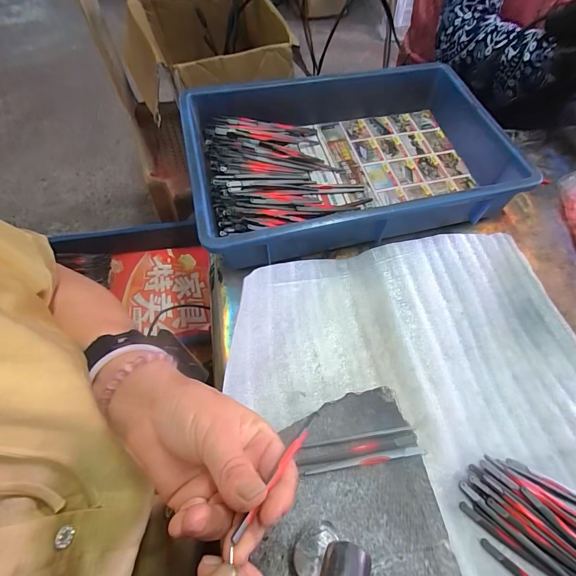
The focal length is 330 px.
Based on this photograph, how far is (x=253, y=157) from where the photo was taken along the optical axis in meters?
0.472

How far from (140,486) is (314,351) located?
199 mm

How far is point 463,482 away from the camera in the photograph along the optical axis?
0.295 meters

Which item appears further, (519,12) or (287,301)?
(519,12)

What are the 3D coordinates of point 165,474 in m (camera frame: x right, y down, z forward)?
(-0.078, 0.122, 0.218)

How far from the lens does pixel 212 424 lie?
0.210 meters

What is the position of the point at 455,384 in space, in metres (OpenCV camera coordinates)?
(0.185, 0.106, 0.339)

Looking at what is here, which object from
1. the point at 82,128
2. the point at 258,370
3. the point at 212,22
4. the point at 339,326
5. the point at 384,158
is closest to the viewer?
the point at 258,370

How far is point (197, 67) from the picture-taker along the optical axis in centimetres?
57.9

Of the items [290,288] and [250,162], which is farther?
[250,162]

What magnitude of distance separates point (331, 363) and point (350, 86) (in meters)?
0.439

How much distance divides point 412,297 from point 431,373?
8.8cm

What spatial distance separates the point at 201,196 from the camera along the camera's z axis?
1.251 ft

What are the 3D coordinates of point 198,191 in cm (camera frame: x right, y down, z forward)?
(-10.0, -11.0, 38.6)

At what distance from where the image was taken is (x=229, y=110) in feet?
1.725

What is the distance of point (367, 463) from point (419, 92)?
0.579 meters

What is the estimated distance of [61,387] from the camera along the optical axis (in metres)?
0.217

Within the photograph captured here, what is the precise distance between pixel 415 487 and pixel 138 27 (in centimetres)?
91.2

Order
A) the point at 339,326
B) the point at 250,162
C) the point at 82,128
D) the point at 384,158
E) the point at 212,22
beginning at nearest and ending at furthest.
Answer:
the point at 339,326 → the point at 250,162 → the point at 384,158 → the point at 212,22 → the point at 82,128

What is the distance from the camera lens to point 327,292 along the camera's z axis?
1.297ft

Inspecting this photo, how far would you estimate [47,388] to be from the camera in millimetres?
211

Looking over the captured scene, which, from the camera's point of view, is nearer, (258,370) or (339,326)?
(258,370)

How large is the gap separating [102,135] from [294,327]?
60.87 inches
